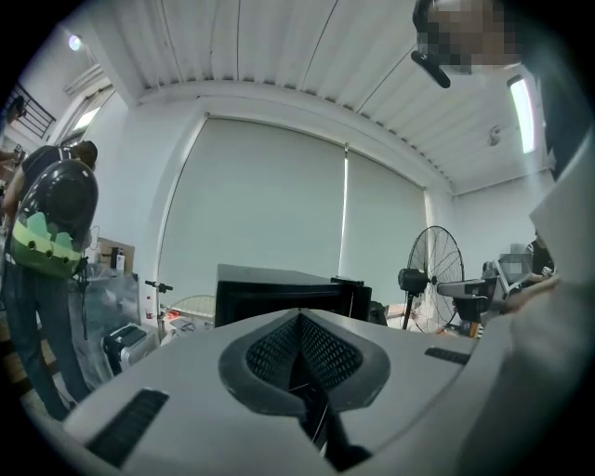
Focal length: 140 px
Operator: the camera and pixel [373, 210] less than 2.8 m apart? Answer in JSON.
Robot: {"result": true}
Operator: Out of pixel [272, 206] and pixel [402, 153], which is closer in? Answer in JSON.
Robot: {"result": "pixel [272, 206]"}
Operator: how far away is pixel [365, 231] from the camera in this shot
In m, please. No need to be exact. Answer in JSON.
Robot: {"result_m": 1.6}
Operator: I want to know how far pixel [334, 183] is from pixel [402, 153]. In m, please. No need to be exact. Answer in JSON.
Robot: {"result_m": 1.3}
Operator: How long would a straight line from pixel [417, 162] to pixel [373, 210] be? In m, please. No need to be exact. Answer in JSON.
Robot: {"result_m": 1.3}
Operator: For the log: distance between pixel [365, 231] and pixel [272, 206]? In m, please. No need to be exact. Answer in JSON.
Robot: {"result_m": 1.1}
